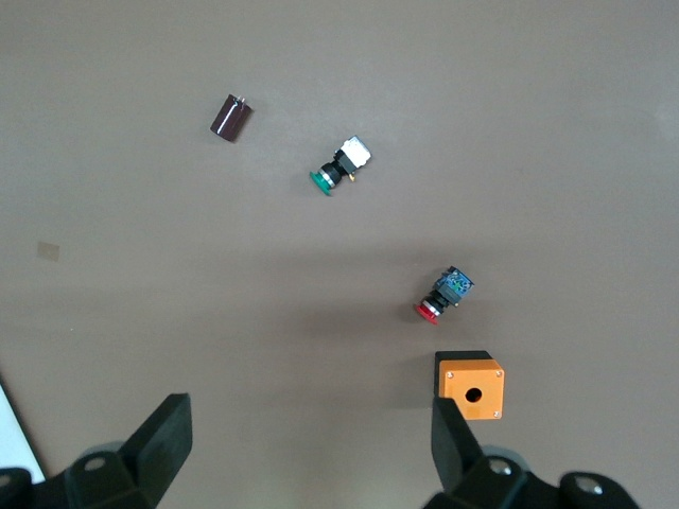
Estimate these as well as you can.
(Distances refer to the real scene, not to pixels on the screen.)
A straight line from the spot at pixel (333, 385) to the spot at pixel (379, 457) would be 13.8 cm long.
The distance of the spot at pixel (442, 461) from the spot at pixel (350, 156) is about 43.2 cm.
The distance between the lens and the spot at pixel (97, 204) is 55.4 cm.
